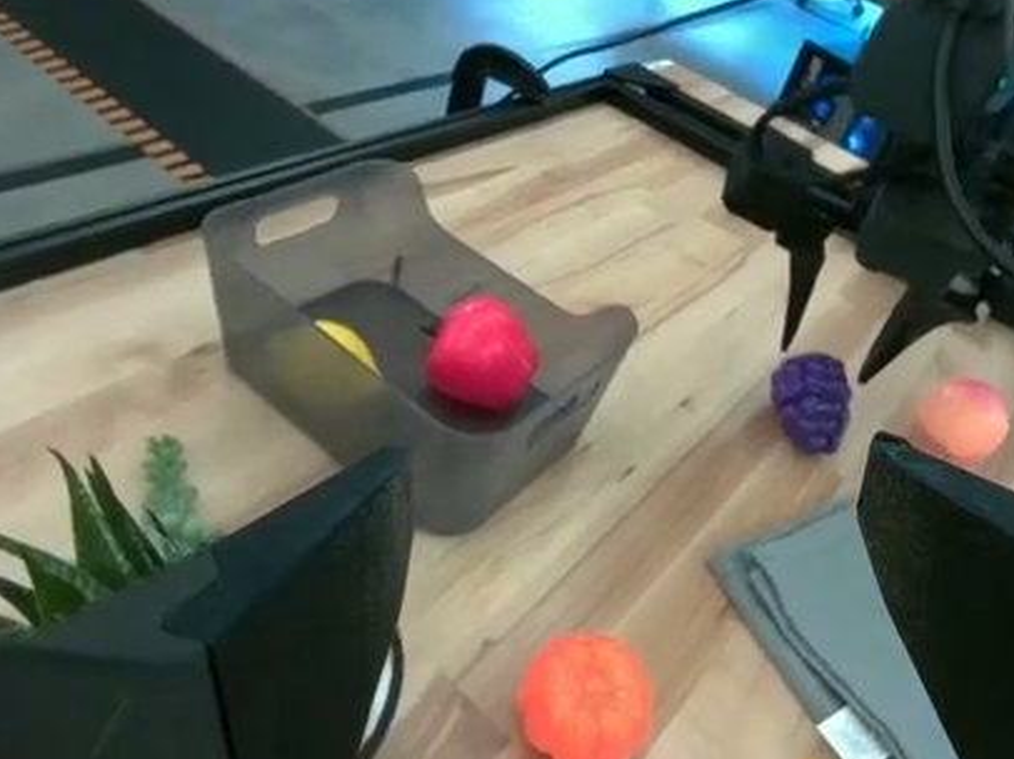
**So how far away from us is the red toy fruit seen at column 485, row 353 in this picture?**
Roughly 421 mm.

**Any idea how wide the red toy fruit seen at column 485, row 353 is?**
Roughly 54 mm.

